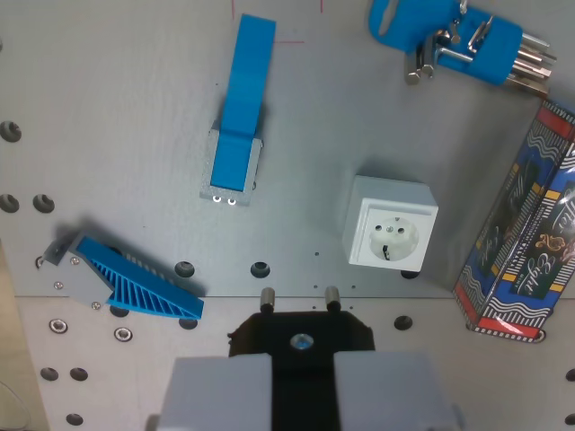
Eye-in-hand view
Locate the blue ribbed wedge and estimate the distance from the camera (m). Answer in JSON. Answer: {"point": [136, 289], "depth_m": 0.472}
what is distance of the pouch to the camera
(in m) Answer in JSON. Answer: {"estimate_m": null}
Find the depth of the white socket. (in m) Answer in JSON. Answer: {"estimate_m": 0.451}
